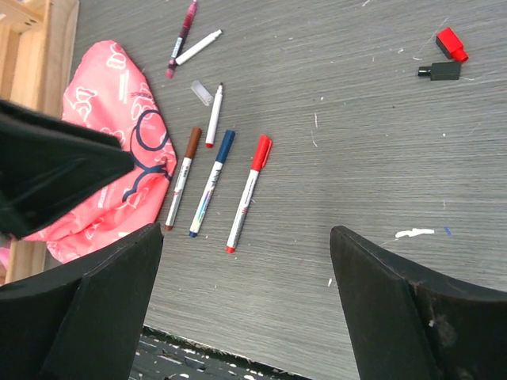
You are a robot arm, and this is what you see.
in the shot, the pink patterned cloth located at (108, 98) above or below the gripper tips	Above
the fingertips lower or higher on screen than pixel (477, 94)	Lower
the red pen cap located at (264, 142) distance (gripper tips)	22.0 cm
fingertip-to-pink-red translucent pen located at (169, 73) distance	37.9 cm
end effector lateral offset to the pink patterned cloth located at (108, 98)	Left 21.2 cm
